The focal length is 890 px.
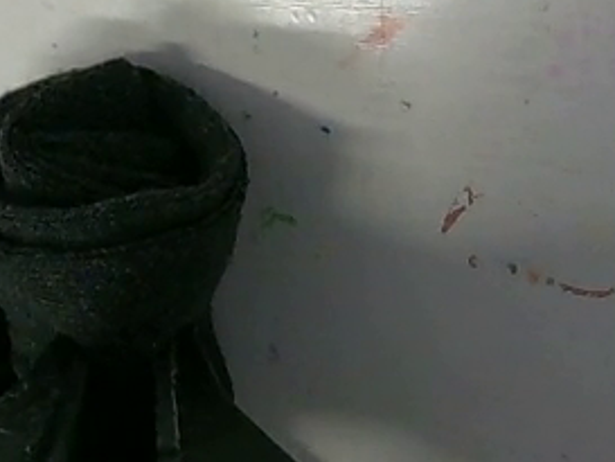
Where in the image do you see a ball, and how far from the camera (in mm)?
(75, 217), 116 mm

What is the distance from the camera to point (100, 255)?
0.115 metres

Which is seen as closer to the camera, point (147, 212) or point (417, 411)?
point (147, 212)

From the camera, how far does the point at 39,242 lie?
0.116m

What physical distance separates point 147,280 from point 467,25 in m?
0.052

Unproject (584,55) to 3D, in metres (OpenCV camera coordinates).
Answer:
(0.030, -0.020, 0.104)

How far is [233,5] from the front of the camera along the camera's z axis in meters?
0.122

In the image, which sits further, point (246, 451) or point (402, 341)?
point (402, 341)

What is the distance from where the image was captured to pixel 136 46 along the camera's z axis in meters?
0.134

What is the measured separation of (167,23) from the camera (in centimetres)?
12.9

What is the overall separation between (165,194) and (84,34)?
0.120 ft

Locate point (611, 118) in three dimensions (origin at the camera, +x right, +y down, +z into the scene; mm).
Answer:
(34, -13, 107)

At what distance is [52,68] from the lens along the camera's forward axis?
14.5 cm

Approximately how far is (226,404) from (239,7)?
0.054 metres

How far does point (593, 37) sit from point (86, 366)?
0.077 m

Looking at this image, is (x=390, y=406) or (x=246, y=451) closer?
(x=246, y=451)

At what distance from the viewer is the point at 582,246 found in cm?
11.8

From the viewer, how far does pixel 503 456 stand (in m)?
0.146
